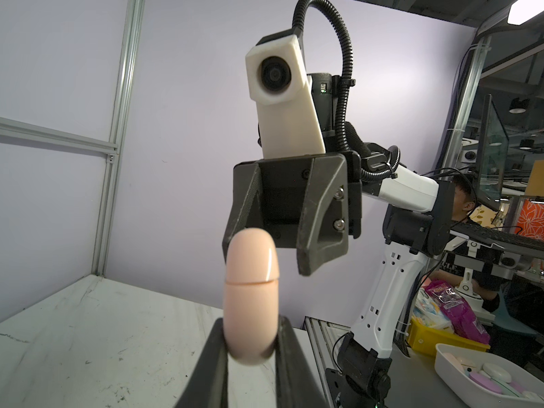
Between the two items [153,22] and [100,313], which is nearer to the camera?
[100,313]

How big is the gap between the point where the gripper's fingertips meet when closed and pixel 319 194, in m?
0.080

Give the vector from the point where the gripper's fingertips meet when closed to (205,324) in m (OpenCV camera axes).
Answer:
(-0.178, 0.262, 0.530)

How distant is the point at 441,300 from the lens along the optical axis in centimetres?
80.5

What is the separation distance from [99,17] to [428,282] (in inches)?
50.82

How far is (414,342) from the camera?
2.518 feet

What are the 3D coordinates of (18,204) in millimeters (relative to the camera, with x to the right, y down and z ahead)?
(-552, 1, 454)

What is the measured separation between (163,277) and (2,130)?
1.794 ft

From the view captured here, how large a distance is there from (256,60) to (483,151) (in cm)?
66.4

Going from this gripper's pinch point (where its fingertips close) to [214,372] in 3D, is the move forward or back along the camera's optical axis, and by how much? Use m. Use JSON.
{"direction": "back", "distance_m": 0.029}

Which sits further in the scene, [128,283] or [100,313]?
[128,283]

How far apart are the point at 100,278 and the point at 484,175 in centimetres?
110.1

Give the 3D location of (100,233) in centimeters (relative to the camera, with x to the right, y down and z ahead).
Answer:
(-57.4, 9.1, 72.3)

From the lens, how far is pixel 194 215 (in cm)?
75.0

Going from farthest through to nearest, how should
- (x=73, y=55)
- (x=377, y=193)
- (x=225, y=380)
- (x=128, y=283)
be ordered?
(x=128, y=283), (x=73, y=55), (x=377, y=193), (x=225, y=380)

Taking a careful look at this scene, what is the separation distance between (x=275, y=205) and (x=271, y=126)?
2.29 inches

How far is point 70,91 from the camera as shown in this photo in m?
0.519

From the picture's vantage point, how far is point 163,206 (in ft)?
2.439

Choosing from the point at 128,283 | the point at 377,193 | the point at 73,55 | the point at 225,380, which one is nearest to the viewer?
the point at 225,380

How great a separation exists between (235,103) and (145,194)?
0.409 m

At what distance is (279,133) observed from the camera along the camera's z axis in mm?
179

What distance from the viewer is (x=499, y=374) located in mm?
673

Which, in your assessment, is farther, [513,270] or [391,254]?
[513,270]

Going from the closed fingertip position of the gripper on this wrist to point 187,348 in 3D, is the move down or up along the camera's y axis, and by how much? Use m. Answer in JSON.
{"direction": "down", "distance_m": 0.266}

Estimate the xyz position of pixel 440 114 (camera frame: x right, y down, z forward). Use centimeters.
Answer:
(51.0, -25.6, 74.3)

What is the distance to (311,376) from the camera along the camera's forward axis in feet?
0.220

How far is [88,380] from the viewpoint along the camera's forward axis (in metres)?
0.389
